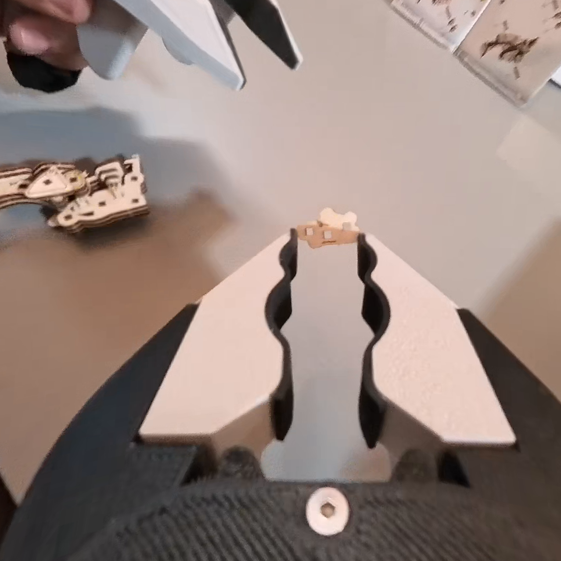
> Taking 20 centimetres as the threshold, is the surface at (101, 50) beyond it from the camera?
Nope.
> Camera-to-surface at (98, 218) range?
Approx. 19.3 centimetres.
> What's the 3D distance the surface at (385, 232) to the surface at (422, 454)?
Approx. 18.8 centimetres.
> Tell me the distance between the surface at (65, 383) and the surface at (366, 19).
Approx. 38.6 centimetres.
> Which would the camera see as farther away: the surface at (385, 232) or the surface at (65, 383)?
The surface at (385, 232).
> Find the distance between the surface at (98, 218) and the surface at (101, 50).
Approx. 7.7 centimetres.
